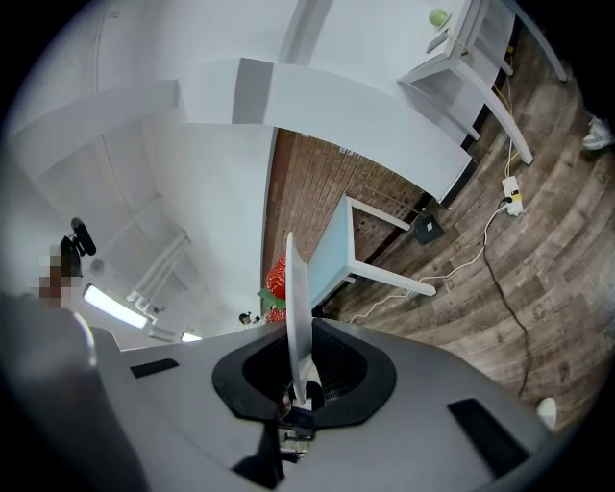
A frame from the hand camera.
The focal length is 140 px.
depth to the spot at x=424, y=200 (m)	1.1
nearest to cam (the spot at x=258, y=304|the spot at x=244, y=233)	spot at x=244, y=233
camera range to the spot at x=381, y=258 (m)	1.5
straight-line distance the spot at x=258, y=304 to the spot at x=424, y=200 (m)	3.8
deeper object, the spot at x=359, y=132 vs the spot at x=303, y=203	spot at x=303, y=203
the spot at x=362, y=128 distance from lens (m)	0.7
